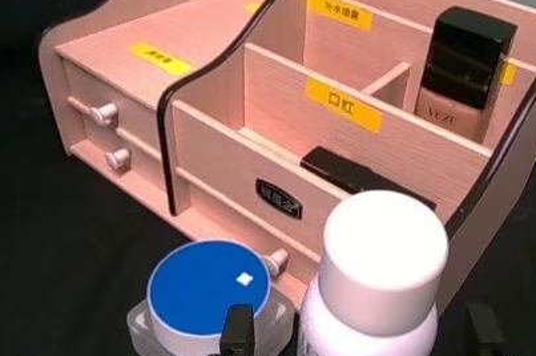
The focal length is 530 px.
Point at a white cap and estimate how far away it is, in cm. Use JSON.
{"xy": [385, 255], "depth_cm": 13.8}
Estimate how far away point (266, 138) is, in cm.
33.7
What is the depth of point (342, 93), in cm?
28.1
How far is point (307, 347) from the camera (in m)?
0.154
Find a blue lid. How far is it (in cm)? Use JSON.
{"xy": [204, 278], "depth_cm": 23.8}
